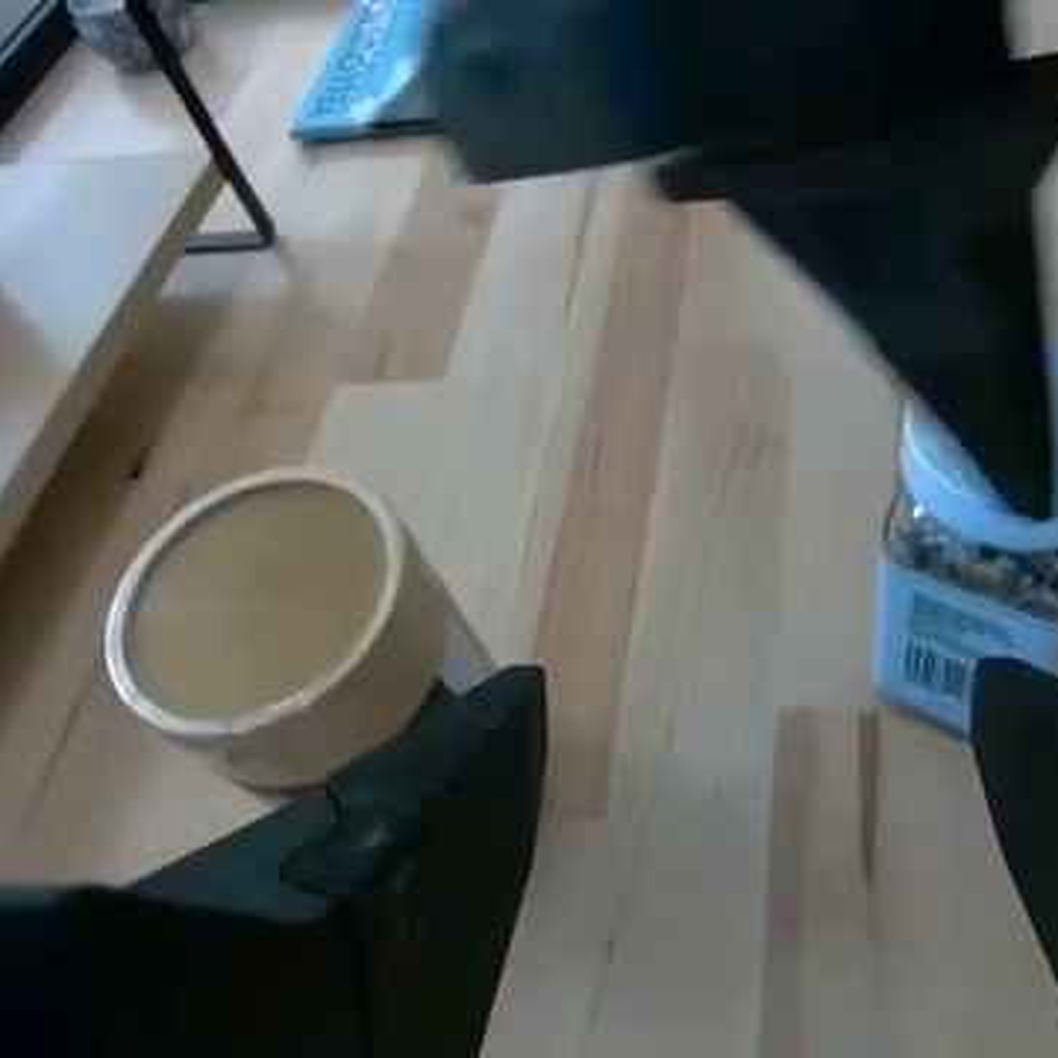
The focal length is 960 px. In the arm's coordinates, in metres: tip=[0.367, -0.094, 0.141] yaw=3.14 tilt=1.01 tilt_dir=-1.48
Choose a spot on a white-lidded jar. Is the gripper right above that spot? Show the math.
White-lidded jar: at (1006, 559)
Where the gripper would land: (797, 997)
Error right in the picture ≈ 0.048 m
Error up in the picture ≈ 0.055 m
Picture right, in the arm's axes = (cos(yaw), sin(yaw)) = (cos(3.14), sin(3.14)) = (-1.000, 0.002)
Picture up, in the arm's axes = (-sin(yaw), cos(yaw)) = (-0.002, -1.000)
Move = error right × picture right + error up × picture up = 0.048 × (-1.000, 0.002) + 0.055 × (-0.002, -1.000) = (-0.048, -0.055) m
New position = tip + move = (0.367, -0.094) + (-0.048, -0.055) = (0.319, -0.149) m
Length of the move = √((-0.048)² + (-0.055)²) = 0.073 m
Lined up (within 0.02 m)? 0.073 ≥ 0.02, so no
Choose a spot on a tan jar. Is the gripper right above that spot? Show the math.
Tan jar: at (274, 636)
Where the gripper would land: (797, 997)
Error right in the picture ≈ -0.093 m
Error up in the picture ≈ 0.046 m
Picture right, in the arm's axes = (cos(yaw), sin(yaw)) = (cos(3.14), sin(3.14)) = (-1.000, 0.002)
Picture up, in the arm's axes = (-sin(yaw), cos(yaw)) = (-0.002, -1.000)
Move = error right × picture right + error up × picture up = -0.093 × (-1.000, 0.002) + 0.046 × (-0.002, -1.000) = (0.093, -0.046) m
New position = tip + move = (0.367, -0.094) + (0.093, -0.046) = (0.460, -0.140) m
Length of the move = √(0.093² + (-0.046)²) = 0.104 m
Lined up (within 0.02 m)? 0.104 ≥ 0.02, so no
